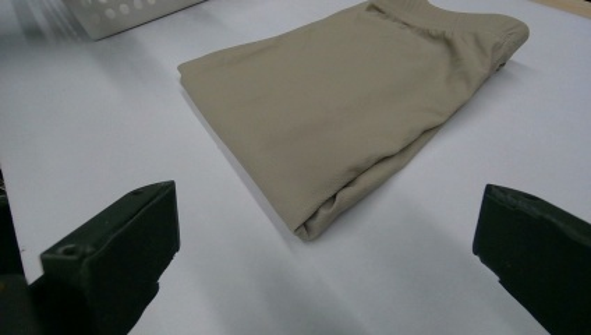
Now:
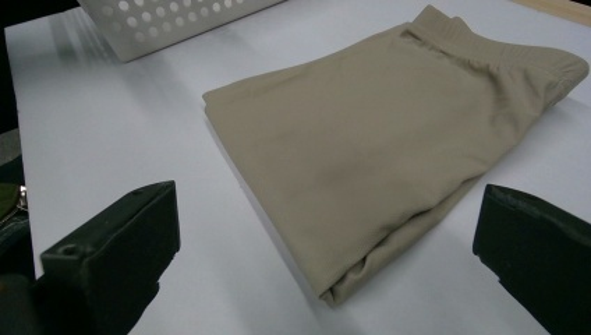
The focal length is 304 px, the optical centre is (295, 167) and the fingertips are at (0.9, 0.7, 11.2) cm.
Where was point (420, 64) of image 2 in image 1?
[384, 34]
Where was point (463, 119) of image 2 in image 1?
[422, 79]
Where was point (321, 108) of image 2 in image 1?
[292, 74]
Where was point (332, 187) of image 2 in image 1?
[304, 139]
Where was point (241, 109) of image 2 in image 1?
[216, 78]
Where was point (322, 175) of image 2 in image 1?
[294, 130]
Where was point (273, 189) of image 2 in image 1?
[249, 144]
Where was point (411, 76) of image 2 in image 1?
[376, 44]
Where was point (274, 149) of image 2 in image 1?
[249, 111]
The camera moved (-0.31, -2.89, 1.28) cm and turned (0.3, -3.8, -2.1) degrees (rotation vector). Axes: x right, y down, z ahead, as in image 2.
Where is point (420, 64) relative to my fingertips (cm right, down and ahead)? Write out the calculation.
Match in image 1: (384, 34)
Lens distortion: small
Without the rotation = (384, 34) rotated by (-0.3, 3.8, 2.1) degrees = (411, 37)
Shift in y = 37 - 64 = -27 px
Pixels from centre = 37 - 167 = -130 px
Depth = (focal length · move down - pixels from centre · move ahead) / shift = (304 · (-2.89) - (-130) · 1.28) / (-27) = (-878.56 - (-166.4)) / (-27) = -712.16 / (-27) = 26.4 cm
Right of the camera ≈ 11.0 cm
Down from the camera ≈ -8.9 cm
From the fingertips = (right, down, depth) - fingertips = (11.0, -8.9, 26.4) - (0.9, 0.7, 11.2) = (10.1, -9.6, 15.2) cm
Between the fingers? no
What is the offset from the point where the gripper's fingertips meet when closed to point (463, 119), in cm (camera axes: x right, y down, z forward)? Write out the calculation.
Match in image 1: (422, 79)
Lens distortion: small
Without the rotation = (422, 79) rotated by (-0.3, 3.8, 2.1) degrees = (449, 83)
Shift in y = 83 - 119 = -36 px
Pixels from centre = 83 - 167 = -84 px
Depth = (focal length · move down - pixels from centre · move ahead) / shift = (304 · (-2.89) - (-84) · 1.28) / (-36) = (-878.56 - (-107.52)) / (-36) = -771.04 / (-36) = 21.4 cm
Right of the camera ≈ 12.0 cm
Down from the camera ≈ -3.4 cm
From the fingertips = (right, down, depth) - fingertips = (12.0, -3.4, 21.4) - (0.9, 0.7, 11.2) = (11.1, -4.1, 10.2) cm
Between the fingers? no
